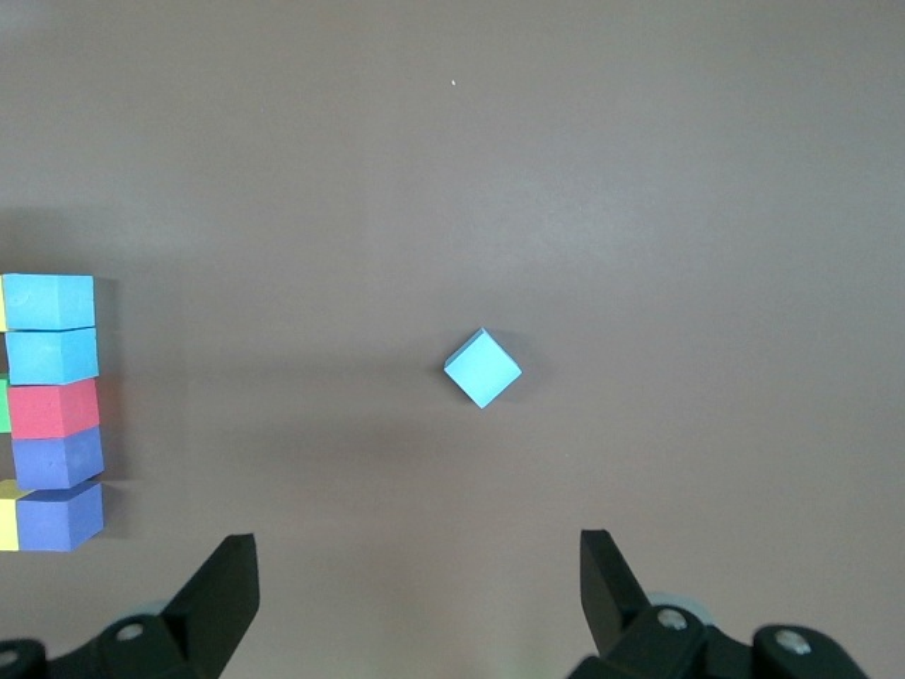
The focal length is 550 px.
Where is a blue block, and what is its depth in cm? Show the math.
Pixel: (58, 519)
Edge pixels: (58, 492), (62, 551)
Size in the image = sqrt((62 - 58)^2 + (551 - 492)^2) = 59 px
Physical size: about 6.8 cm
Distance from the camera = focal length * physical size / size in the image = 550 * 6.8 / 59 = 63.4 cm
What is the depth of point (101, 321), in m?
0.66
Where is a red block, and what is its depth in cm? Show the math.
Pixel: (43, 410)
Edge pixels: (51, 387), (56, 438)
Size in the image = sqrt((56 - 51)^2 + (438 - 387)^2) = 51 px
Physical size: about 5.8 cm
Distance from the camera = focal length * physical size / size in the image = 550 * 5.8 / 51 = 62.5 cm
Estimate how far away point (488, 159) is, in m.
0.62
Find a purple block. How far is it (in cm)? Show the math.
Pixel: (48, 463)
Edge pixels: (55, 439), (63, 488)
Size in the image = sqrt((63 - 55)^2 + (488 - 439)^2) = 50 px
Physical size: about 5.8 cm
Distance from the camera = focal length * physical size / size in the image = 550 * 5.8 / 50 = 63.8 cm
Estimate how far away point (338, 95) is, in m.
0.61
